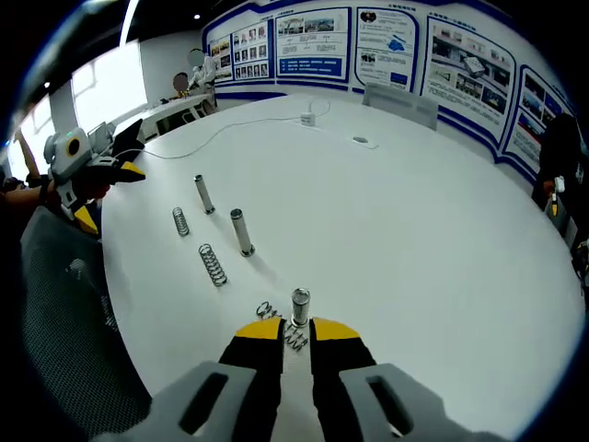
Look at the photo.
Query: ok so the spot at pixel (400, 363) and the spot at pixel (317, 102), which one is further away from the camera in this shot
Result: the spot at pixel (317, 102)
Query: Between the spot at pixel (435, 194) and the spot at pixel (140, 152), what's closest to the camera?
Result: the spot at pixel (435, 194)
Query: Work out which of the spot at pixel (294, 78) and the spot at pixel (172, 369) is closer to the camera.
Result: the spot at pixel (172, 369)
